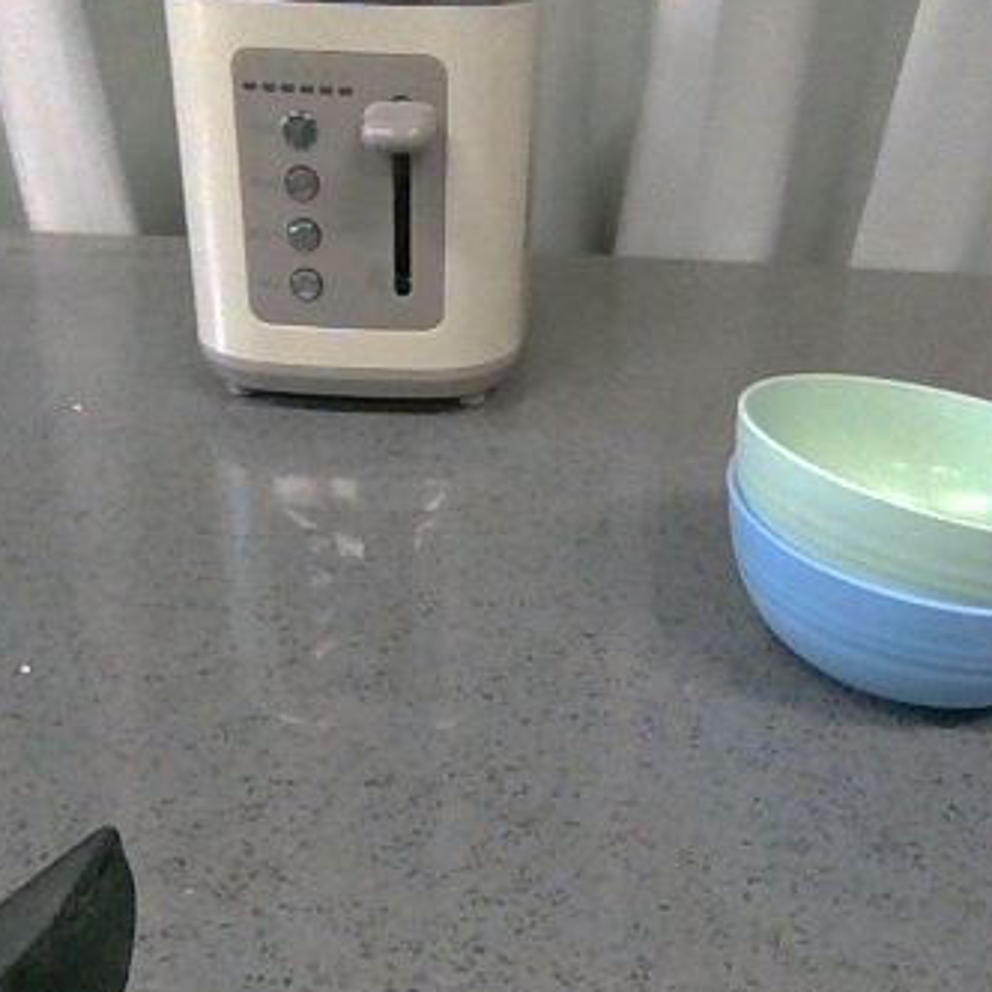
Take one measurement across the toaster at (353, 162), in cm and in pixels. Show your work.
Physical span ≈ 14.6 cm
Edge pixels: (180, 157), (530, 169)
Apparent span = √((530 - 180)² + (169 - 157)²) = 350 px
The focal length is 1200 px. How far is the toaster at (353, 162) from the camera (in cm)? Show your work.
Distance from the camera = focal length · physical span / apparent span = 1200 · 14.6 / 350 = 50.1 cm
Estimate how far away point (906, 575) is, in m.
0.327
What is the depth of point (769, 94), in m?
0.732
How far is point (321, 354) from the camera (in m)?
0.532
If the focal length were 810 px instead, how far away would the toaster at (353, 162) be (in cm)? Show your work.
Distance from the camera = focal length · physical span / apparent span = 810 · 14.6 / 350 = 33.8 cm
